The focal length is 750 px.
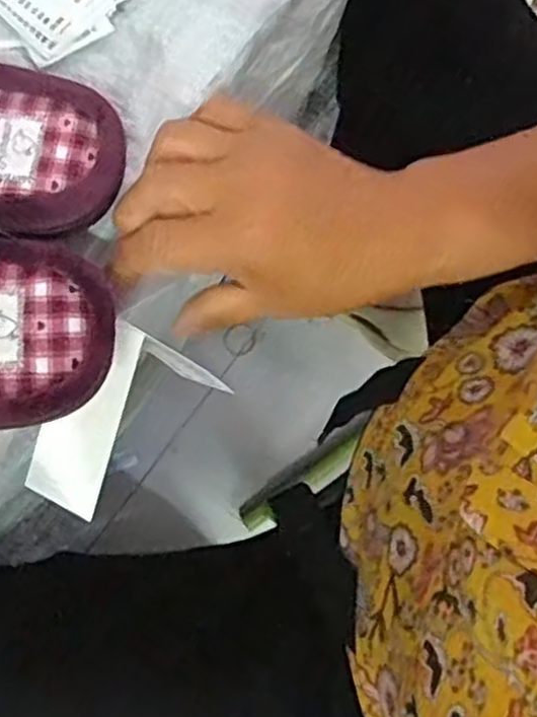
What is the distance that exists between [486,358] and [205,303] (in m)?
0.130

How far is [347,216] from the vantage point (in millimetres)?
317

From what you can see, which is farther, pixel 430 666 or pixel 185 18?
pixel 185 18

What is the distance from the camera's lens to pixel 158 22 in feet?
1.217

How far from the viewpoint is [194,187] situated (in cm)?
31.9

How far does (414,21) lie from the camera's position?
1.696 ft

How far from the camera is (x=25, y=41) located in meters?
0.360

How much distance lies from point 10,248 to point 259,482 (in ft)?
1.944

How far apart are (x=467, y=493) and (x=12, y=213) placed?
21.9 cm

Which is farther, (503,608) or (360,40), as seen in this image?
(360,40)

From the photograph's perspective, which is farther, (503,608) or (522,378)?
(522,378)

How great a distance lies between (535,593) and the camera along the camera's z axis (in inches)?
9.75

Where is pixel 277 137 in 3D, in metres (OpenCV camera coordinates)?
(0.004, -0.099, 0.326)

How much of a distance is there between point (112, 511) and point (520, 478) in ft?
2.008

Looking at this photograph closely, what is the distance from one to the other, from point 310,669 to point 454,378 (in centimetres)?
20.1

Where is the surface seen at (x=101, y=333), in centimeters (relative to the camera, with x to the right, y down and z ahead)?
(-7.2, -1.1, 31.9)

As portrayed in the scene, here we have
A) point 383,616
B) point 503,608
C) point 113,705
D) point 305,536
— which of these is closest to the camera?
point 503,608

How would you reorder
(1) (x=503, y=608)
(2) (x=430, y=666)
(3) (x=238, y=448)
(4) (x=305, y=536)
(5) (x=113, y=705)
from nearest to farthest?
(1) (x=503, y=608) → (2) (x=430, y=666) → (5) (x=113, y=705) → (4) (x=305, y=536) → (3) (x=238, y=448)

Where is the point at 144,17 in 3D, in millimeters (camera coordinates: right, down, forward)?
(-65, -179, 371)

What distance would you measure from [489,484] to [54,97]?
0.826ft

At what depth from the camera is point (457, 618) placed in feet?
0.903

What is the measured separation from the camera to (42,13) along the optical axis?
14.18 inches

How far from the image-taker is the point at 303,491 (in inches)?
22.05
